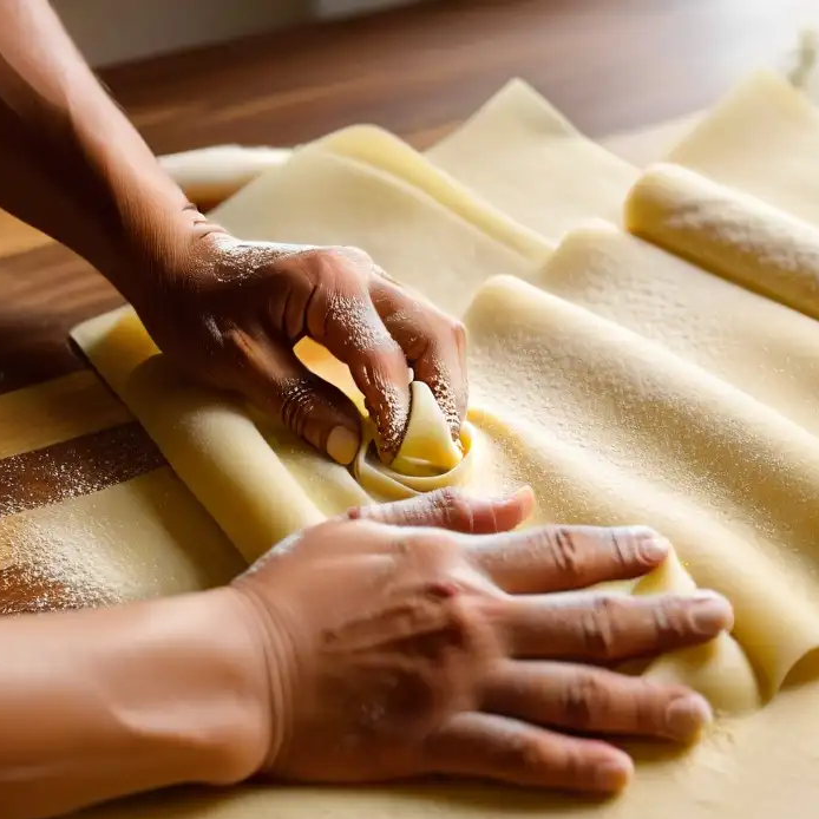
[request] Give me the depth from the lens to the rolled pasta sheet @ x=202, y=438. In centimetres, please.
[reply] 114.0 cm.
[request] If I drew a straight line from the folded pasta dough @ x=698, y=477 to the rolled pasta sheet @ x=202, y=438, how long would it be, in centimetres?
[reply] 27.4 cm.
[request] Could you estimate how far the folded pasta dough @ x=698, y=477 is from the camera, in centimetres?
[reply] 110.5 cm.
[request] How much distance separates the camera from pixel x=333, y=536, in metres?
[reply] 1.013 m.
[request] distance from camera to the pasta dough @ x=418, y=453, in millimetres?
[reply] 1112 mm.
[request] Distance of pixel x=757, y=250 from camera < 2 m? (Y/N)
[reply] Y.
